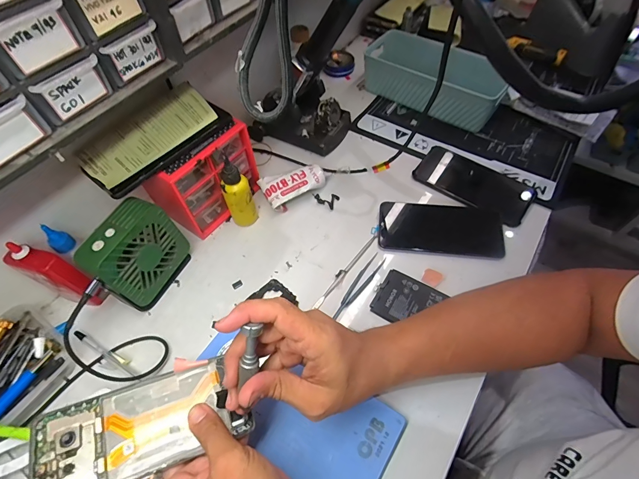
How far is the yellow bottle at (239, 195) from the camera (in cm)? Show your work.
Opposite edges: (226, 155), (246, 226)
Actual size across the line of sight: about 9.8 cm
Size in the image = sqrt((246 - 226)^2 + (226 - 155)^2) = 74 px
Focal length: about 340 px
Distance from the camera = focal length * actual size / size in the image = 340 * 9.8 / 74 = 45.0 cm
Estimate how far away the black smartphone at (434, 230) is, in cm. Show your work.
Opposite edges: (377, 224), (504, 235)
Actual size across the line of sight: about 17.3 cm
Size in the image = sqrt((504 - 377)^2 + (235 - 224)^2) = 127 px
Distance from the camera = focal length * actual size / size in the image = 340 * 17.3 / 127 = 46.3 cm
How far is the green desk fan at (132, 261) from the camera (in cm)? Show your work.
Opposite edges: (165, 212), (104, 288)
Actual size across the line of sight: about 11.4 cm
Size in the image = sqrt((165 - 104)^2 + (288 - 212)^2) = 97 px
Distance from the camera = focal length * actual size / size in the image = 340 * 11.4 / 97 = 40.0 cm
